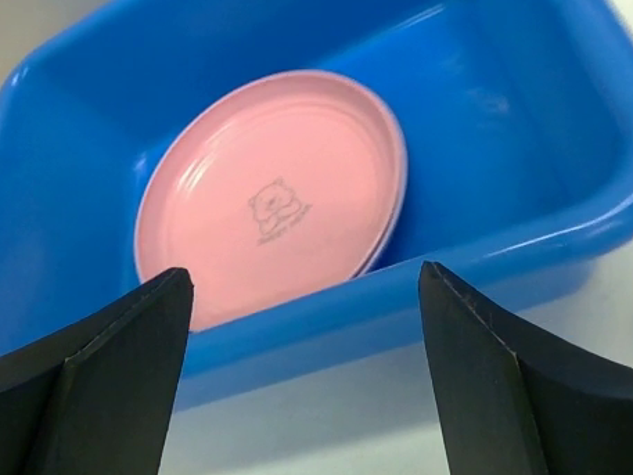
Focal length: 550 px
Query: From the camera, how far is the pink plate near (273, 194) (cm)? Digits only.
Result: 38
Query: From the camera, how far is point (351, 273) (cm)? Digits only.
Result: 30
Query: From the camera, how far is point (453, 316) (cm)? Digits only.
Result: 11
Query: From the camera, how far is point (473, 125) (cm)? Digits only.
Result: 35
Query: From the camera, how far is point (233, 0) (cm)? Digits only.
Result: 38
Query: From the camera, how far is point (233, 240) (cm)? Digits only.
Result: 38
